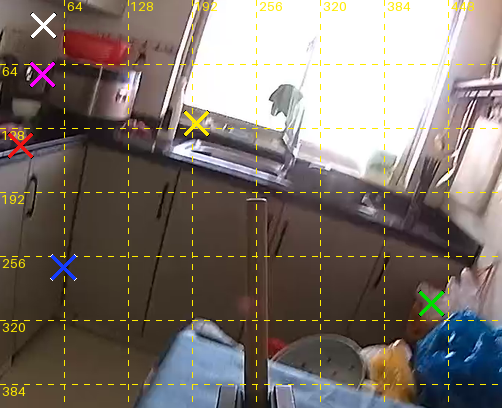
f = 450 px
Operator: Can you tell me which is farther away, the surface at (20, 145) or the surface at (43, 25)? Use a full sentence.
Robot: Checking the surface at (20, 145) against the surface at (43, 25), the farther from the camera turns out to be the surface at (43, 25).
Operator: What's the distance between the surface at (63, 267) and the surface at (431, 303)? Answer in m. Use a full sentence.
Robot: The straight-line distance between the surface at (63, 267) and the surface at (431, 303) is 1.32 m.
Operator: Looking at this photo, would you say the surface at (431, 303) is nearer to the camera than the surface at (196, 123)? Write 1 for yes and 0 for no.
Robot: 1
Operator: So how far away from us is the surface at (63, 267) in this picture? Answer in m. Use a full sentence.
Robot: From where the picture was taken, the surface at (63, 267) is about 1.61 m away.
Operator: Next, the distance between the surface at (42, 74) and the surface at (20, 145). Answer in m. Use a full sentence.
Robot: distance from the surface at (42, 74) to the surface at (20, 145) is roughly 0.56 m
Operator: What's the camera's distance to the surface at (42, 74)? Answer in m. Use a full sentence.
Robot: Seen from the camera, the surface at (42, 74) lies at a depth of 1.53 m.
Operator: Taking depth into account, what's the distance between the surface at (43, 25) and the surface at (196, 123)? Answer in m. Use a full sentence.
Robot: The Euclidean distance from the surface at (43, 25) to the surface at (196, 123) measures 0.87 m.
